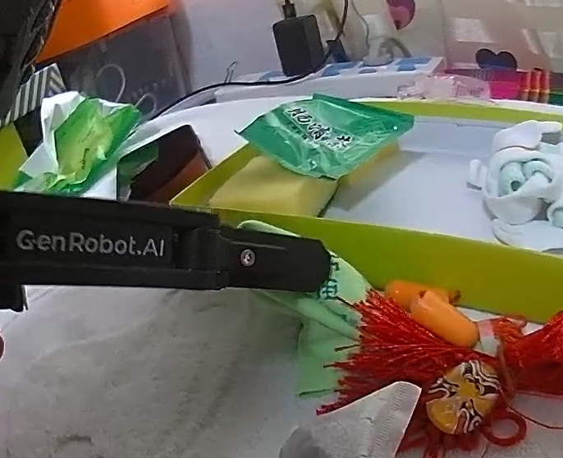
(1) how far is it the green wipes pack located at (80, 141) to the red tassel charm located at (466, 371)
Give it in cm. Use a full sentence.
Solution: The distance of the green wipes pack located at (80, 141) from the red tassel charm located at (466, 371) is about 45.1 centimetres.
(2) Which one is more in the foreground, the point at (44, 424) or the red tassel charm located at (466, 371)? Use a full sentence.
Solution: Depth-wise, of the point at (44, 424) and the red tassel charm located at (466, 371), the nearer is the red tassel charm located at (466, 371).
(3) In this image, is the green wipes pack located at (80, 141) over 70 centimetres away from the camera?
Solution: nope
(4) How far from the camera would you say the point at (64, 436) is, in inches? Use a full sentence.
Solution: The camera sees the point at (64, 436) at a depth of 7.5 inches.
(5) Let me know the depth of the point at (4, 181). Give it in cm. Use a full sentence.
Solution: The point at (4, 181) has a depth from the camera of 48.2 centimetres.
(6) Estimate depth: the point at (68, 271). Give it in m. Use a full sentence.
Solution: The point at (68, 271) has a depth from the camera of 0.095 metres.
